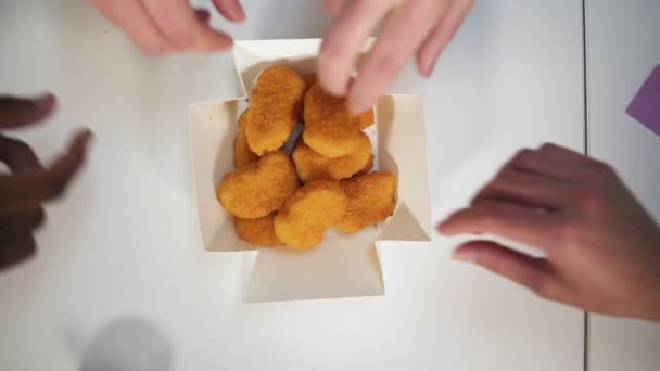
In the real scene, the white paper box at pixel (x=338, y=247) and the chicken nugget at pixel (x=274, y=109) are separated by 3 inches, point to point.
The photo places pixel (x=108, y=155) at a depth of 17 inches.
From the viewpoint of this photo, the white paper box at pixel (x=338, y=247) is 17 inches away.
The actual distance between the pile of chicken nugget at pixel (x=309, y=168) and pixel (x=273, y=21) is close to 4 inches.
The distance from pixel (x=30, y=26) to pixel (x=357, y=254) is 9 inches.
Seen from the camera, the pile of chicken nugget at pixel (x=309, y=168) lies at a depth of 16 inches.
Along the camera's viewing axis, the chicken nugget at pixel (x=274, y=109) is 16 inches out.
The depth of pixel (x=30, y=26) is 17 inches.
